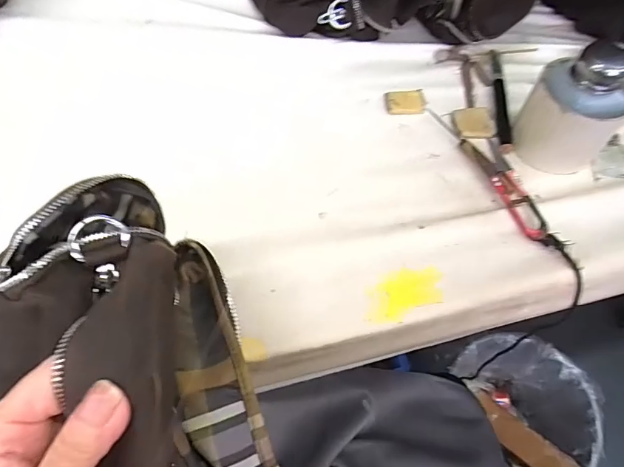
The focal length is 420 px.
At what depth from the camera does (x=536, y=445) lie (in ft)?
2.168

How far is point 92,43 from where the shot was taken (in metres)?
0.493

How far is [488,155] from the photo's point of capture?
0.386 m

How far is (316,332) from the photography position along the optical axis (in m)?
0.325

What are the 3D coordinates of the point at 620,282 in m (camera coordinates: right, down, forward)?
(0.249, 0.040, 0.343)

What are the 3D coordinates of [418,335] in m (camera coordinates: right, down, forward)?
(0.085, 0.082, 0.341)

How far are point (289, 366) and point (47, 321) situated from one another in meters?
0.175

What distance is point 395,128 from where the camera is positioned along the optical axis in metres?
0.427

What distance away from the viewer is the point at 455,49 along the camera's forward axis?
0.463 m

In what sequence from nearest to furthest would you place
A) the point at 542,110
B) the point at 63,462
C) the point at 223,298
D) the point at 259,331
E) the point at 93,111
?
1. the point at 63,462
2. the point at 223,298
3. the point at 259,331
4. the point at 542,110
5. the point at 93,111

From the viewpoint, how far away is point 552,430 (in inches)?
27.82

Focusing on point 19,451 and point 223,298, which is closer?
point 19,451

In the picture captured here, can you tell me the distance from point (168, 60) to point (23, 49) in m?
0.163

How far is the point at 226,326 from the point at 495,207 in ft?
0.852

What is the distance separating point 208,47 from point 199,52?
0.041 feet

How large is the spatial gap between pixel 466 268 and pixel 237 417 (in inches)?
8.66

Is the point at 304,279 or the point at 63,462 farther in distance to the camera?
the point at 304,279

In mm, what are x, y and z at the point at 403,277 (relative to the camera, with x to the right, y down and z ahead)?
(74, 36, 346)

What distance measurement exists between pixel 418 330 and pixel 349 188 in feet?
0.462

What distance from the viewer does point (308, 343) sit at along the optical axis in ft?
1.056

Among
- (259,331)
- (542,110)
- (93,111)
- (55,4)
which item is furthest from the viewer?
(55,4)

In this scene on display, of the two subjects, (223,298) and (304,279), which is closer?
(223,298)

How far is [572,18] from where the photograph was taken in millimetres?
490
